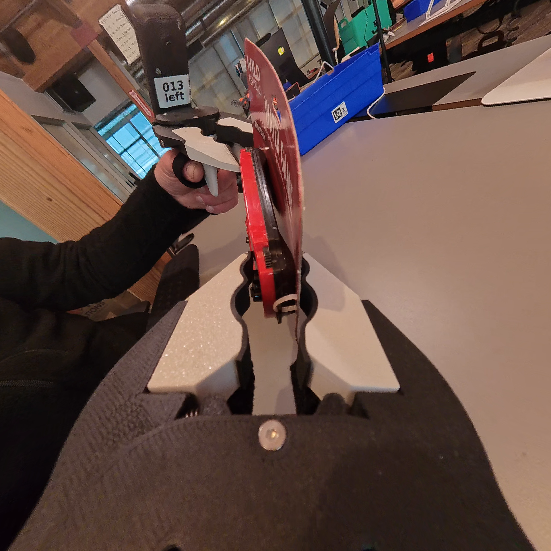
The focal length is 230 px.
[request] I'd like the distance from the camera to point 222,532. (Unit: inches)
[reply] Roughly 1.5 in
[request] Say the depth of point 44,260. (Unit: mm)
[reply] Roughly 378 mm
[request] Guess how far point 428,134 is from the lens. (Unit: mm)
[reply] Roughly 347 mm
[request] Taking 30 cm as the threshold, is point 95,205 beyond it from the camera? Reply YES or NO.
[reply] YES
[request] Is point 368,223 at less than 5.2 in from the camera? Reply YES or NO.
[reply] NO
